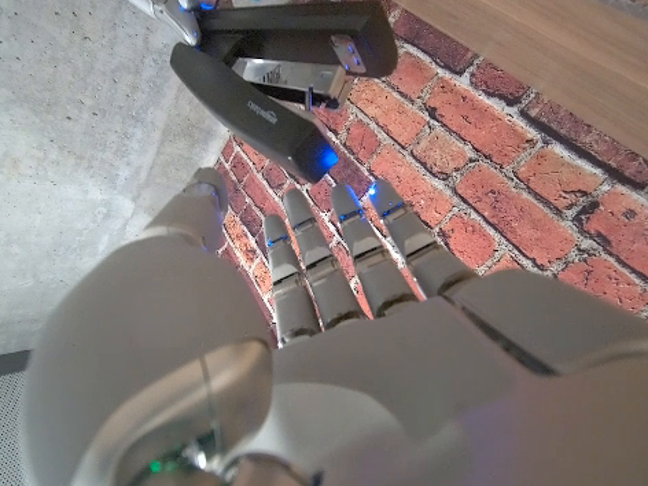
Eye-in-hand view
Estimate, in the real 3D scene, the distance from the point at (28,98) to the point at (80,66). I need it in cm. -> Somewhere around 12.9 cm.
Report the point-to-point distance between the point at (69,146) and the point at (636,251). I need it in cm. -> They're about 110.9 cm apart.
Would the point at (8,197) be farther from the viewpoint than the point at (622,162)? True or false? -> True.
